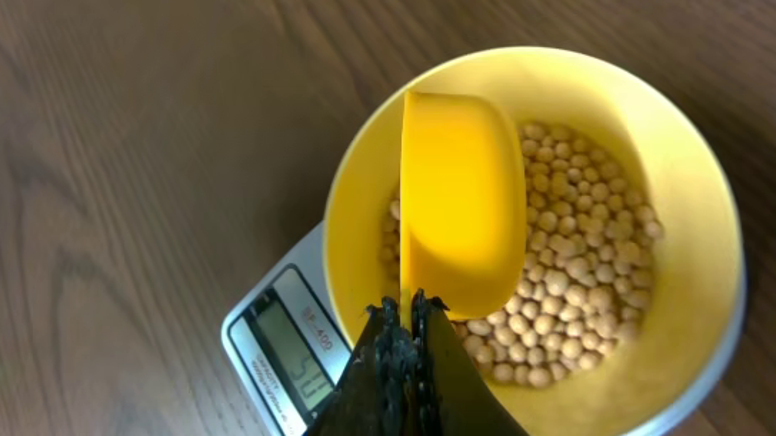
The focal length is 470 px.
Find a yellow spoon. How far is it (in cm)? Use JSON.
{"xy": [463, 185], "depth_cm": 10.3}
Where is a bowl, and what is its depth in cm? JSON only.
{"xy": [552, 86], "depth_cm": 15.1}
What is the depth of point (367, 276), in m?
0.165
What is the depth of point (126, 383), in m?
0.268
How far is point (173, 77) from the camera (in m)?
0.314
